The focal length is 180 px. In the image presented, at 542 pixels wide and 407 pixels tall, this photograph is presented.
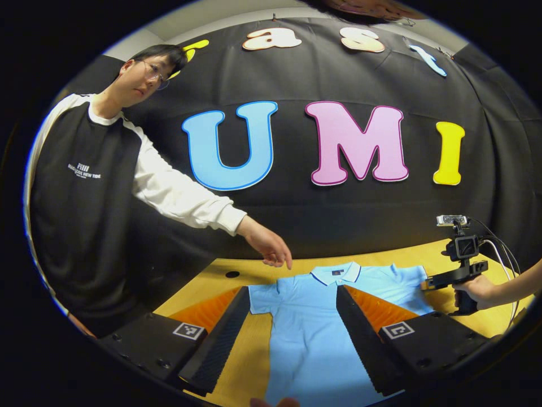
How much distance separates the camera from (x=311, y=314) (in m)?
0.336

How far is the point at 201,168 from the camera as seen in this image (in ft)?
1.844

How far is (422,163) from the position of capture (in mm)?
472

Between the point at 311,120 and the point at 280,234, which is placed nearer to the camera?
the point at 311,120

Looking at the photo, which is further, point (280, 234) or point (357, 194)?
point (280, 234)

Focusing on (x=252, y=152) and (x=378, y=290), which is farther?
(x=252, y=152)

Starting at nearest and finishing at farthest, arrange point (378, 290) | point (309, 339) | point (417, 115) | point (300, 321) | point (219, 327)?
1. point (219, 327)
2. point (309, 339)
3. point (300, 321)
4. point (378, 290)
5. point (417, 115)

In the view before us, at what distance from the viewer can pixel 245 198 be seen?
0.586m

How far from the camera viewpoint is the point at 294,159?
53.1 cm

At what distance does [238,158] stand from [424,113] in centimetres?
71.9

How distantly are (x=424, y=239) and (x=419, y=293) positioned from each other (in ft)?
1.338

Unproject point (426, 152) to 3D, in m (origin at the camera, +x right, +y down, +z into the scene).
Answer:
(0.554, -0.222, 0.457)

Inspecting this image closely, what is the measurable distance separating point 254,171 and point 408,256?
0.644 m

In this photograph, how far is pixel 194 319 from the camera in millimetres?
83

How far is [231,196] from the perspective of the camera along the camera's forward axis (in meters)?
0.588

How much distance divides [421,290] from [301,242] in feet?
1.445

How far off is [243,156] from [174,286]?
68.4 cm

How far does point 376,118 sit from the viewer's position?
0.462 metres

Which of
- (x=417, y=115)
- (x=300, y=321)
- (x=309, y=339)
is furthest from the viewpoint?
(x=417, y=115)

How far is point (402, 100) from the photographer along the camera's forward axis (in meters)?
0.425

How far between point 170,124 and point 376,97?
73.0cm

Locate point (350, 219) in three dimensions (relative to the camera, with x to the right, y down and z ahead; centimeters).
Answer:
(26.4, 6.1, 57.1)

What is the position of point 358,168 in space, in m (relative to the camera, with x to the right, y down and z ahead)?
(0.268, -0.125, 0.514)
